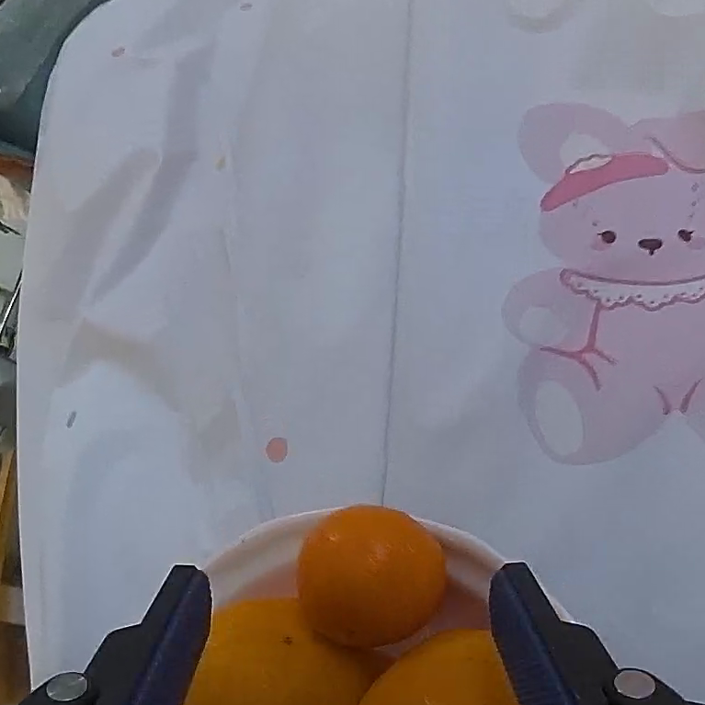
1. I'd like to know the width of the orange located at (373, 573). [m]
about 0.042 meters
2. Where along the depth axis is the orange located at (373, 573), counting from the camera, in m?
about 0.147 meters
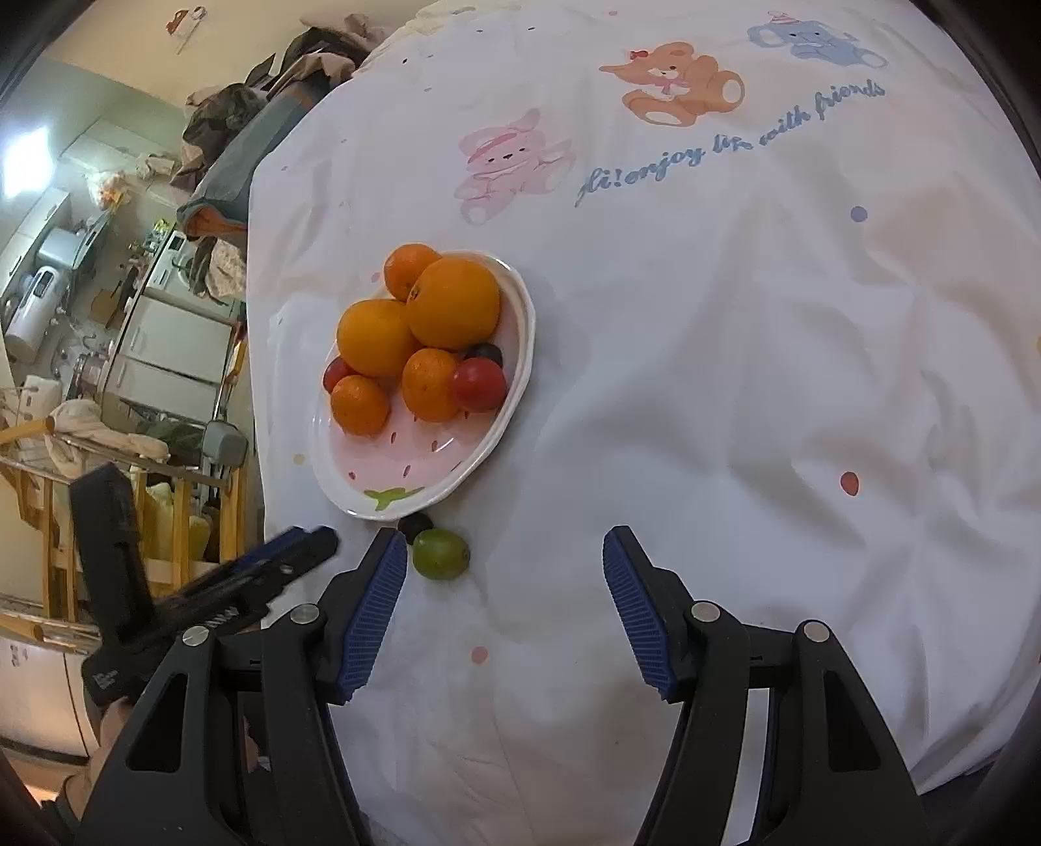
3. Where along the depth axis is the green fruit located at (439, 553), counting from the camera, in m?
about 0.206 meters
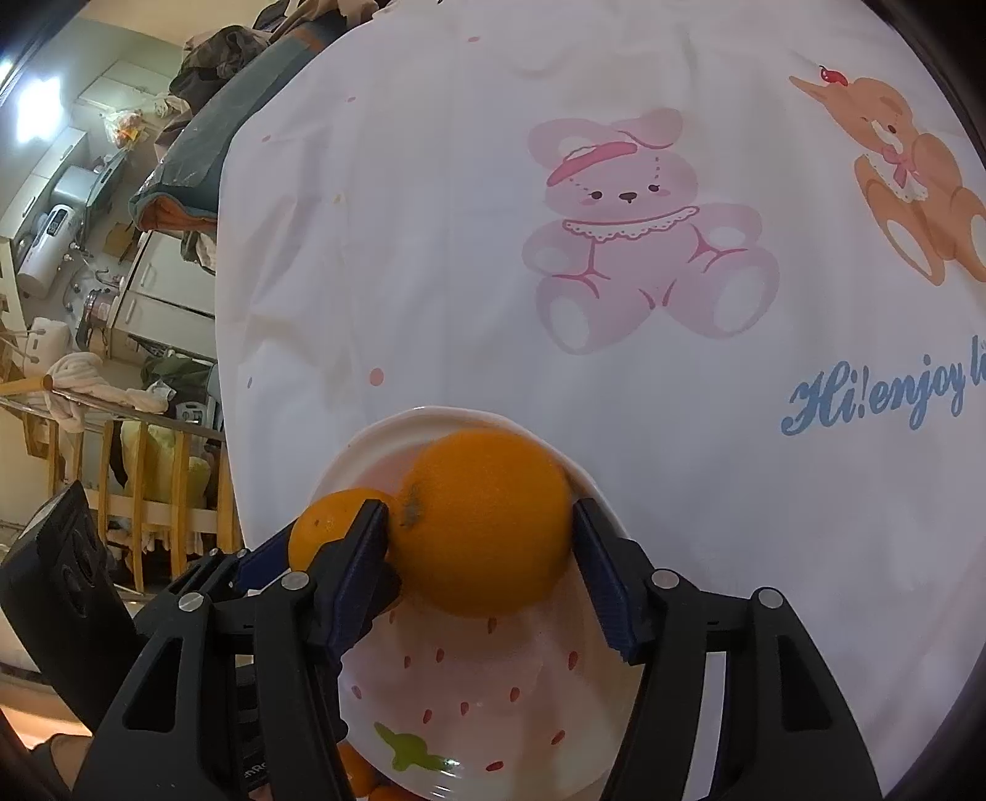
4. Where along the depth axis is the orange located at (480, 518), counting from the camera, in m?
about 0.102 meters
